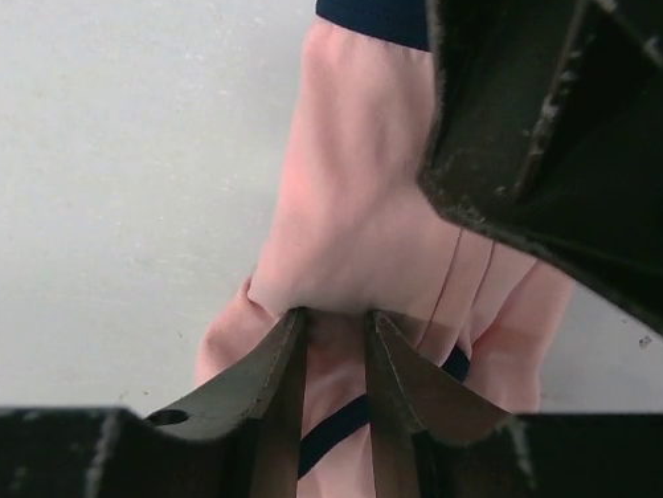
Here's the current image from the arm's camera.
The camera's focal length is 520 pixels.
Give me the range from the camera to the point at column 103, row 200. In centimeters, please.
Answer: It's roughly 14.6 cm from the lens.
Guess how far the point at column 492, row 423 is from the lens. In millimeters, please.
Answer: Its depth is about 71 mm.
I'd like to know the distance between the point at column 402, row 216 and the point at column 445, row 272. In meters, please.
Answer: I'd say 0.019 m.
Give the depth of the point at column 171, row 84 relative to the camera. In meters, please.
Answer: It's 0.137 m away.
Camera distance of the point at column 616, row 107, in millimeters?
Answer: 63 mm.
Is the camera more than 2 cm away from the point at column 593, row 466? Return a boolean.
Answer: true
